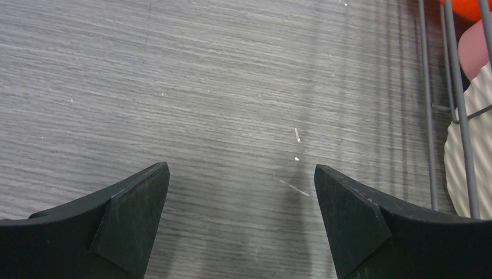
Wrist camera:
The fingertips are 0.016 m off the table.
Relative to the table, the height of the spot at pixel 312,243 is 0.000 m.
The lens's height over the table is 0.162 m.
